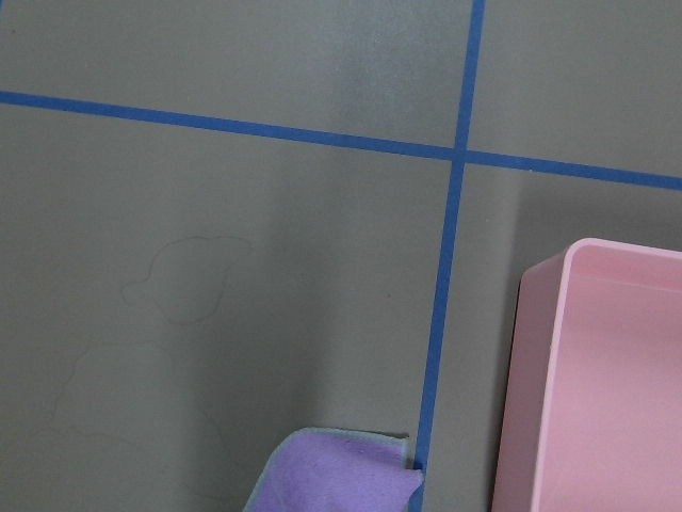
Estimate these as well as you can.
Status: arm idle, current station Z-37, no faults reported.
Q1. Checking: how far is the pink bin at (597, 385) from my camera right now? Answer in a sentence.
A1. The distance between the lens and the pink bin at (597, 385) is 371 mm.

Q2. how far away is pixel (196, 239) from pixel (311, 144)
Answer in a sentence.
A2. The Euclidean distance from pixel (311, 144) to pixel (196, 239) measures 119 mm.

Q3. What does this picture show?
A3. It shows a gray surface marked with blue lines, with a purple cloth at the bottom edge and part of a pink bin on the right.

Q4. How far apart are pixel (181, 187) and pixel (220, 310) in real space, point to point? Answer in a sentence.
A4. Measured in 3D, the distance from pixel (181, 187) to pixel (220, 310) is 104 mm.

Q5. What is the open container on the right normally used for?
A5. It is normally used for holding or storing things.

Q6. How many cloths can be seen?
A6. There is one cloth in view.

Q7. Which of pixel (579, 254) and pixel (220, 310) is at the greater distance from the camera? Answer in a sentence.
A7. Looking at pixel (579, 254) and pixel (220, 310), the one further back is pixel (220, 310).

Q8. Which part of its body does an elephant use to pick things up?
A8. An elephant picks things up with its trunk.

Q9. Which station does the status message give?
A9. Station Z-37.

